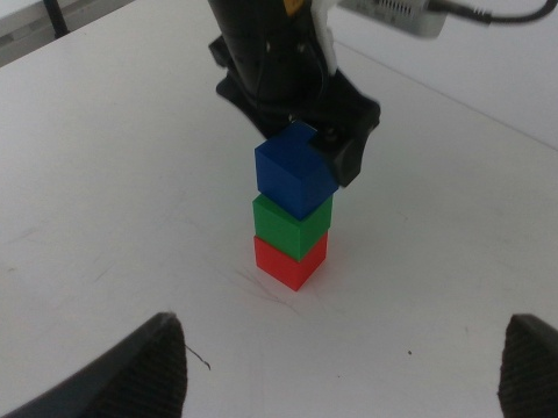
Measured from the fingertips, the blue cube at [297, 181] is 28 cm away.
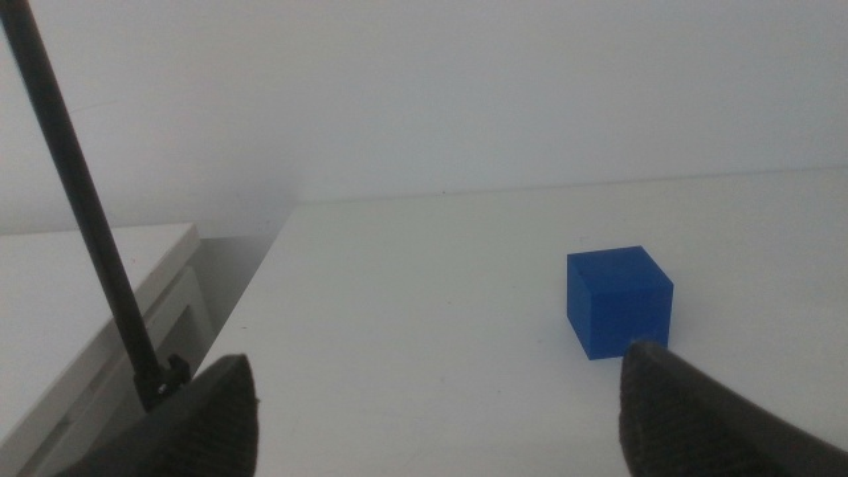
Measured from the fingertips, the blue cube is 27 cm away.
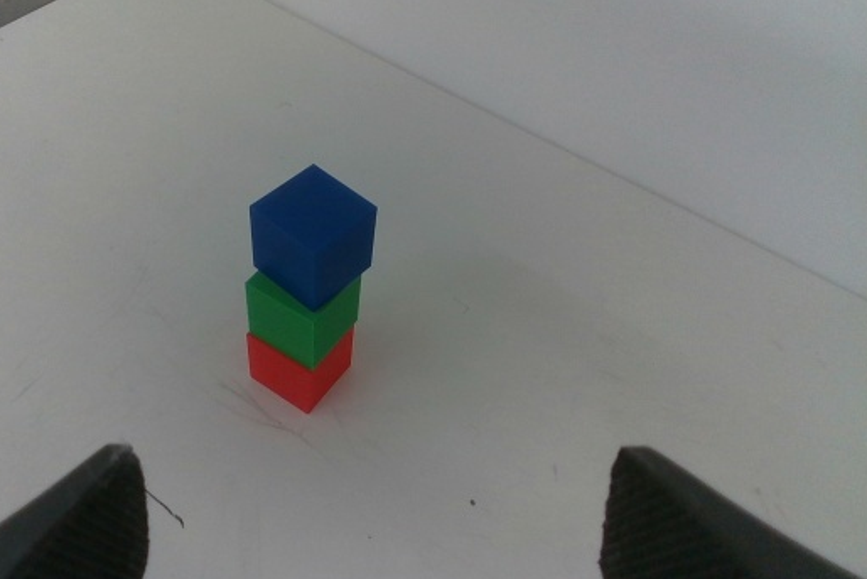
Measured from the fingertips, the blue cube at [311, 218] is 30 cm away.
